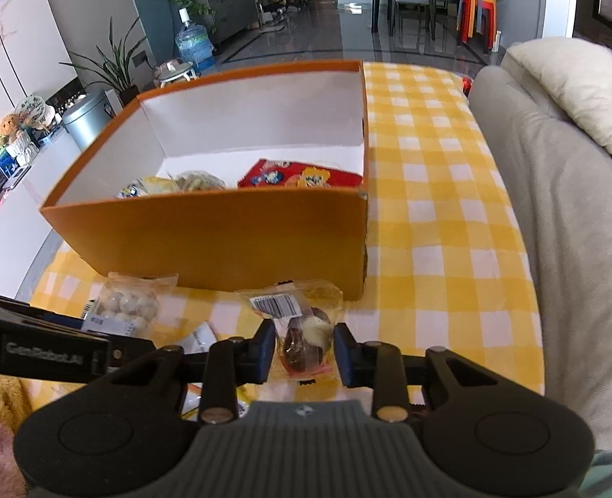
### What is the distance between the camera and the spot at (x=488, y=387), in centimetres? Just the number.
6

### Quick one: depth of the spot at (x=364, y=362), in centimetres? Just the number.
9

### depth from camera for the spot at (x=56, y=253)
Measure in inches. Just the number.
13

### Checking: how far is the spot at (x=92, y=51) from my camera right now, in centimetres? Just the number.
119

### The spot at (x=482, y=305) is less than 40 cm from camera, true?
Yes

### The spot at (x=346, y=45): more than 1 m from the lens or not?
Yes

